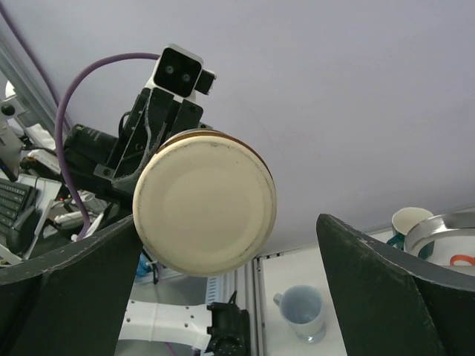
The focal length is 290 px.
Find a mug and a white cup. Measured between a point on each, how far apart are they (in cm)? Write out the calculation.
Mug: at (406, 218), depth ~ 64.6 cm
White cup: at (300, 304), depth ~ 60.2 cm
Offset across the image ~ 30.1 cm
Depth offset = 64.6 - 60.2 = 4.4 cm
Total distance = sqrt(offset across the image**2 + depth offset**2) = sqrt(30.1**2 + 4.4**2) = 30.4 cm
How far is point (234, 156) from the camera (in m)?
0.121
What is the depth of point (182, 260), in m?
0.129
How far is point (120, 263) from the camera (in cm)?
11.9
